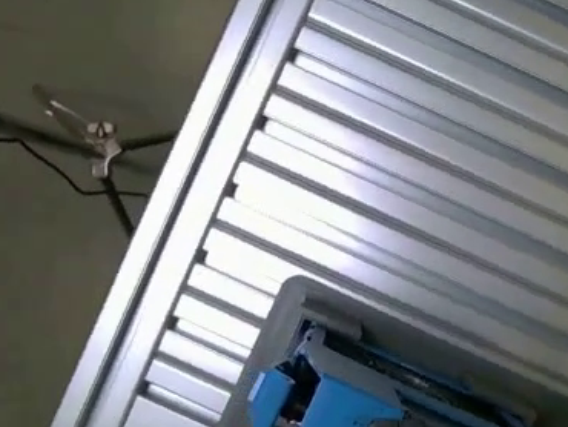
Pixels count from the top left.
- the disk near (335, 409) depth value (millimeters): 166
- pixel (429, 129) depth value (millimeters): 328
- pixel (0, 269) depth value (millimeters): 1249
- pixel (122, 254) depth value (millimeters): 1218
